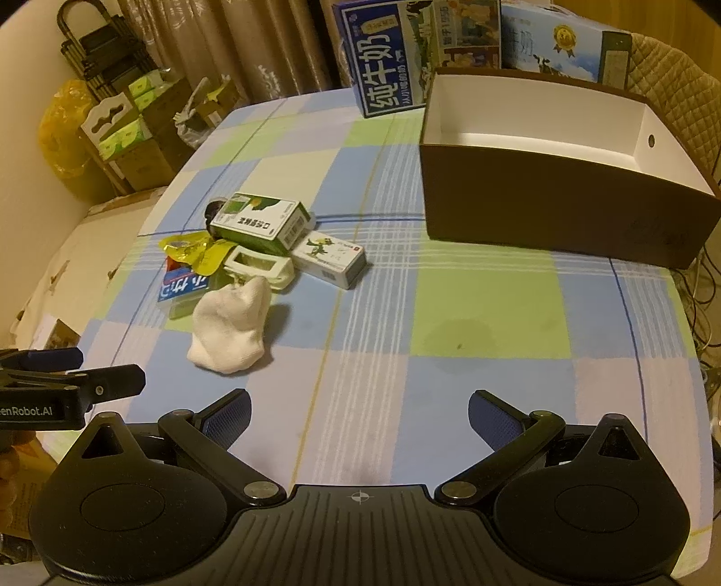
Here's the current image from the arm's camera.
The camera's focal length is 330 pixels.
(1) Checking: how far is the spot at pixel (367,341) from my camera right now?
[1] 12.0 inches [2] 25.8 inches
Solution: 1
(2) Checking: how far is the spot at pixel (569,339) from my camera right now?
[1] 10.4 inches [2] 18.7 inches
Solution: 1
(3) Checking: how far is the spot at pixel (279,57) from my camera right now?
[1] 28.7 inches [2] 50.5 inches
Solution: 2
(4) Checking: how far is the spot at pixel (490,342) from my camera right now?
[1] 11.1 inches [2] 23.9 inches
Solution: 1
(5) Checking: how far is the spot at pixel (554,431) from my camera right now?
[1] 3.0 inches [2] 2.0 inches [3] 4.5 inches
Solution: 1
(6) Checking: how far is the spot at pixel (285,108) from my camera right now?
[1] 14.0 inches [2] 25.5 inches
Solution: 2
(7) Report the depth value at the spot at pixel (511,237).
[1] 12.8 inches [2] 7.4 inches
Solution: 1
